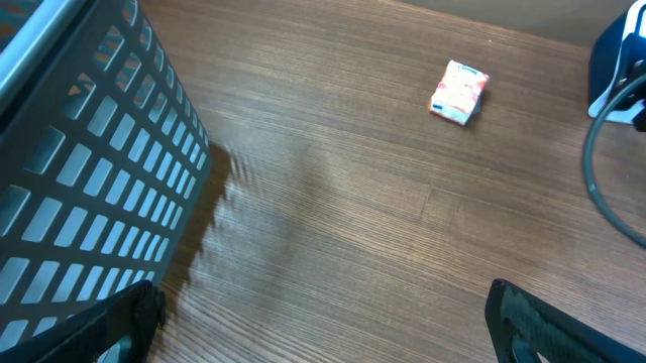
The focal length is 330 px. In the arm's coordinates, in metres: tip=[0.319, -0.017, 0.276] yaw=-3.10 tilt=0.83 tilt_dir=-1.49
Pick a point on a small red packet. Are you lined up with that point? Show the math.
Small red packet: at (454, 102)
Spot straight below the gripper: (335, 306)
Gap right in the image ~ 0.152 m
Gap up in the image ~ 0.239 m
Image right, in the arm's axes = (cos(yaw), sin(yaw)) = (cos(-3.10), sin(-3.10)) = (-0.999, -0.042)
Image up, in the arm's axes = (-sin(yaw), cos(yaw)) = (0.042, -0.999)
Move = gap right * image right + gap up * image up = 0.152 * (-0.999, -0.042) + 0.239 * (0.042, -0.999) = (-0.142, -0.245) m
Target = tip + move = (0.319, -0.017) + (-0.142, -0.245) = (0.177, -0.262) m
Distance to move = sqrt((-0.142)**2 + (-0.245)**2) = 0.283 m
Lined up (within 0.02 m)? 0.283 >= 0.02, so no
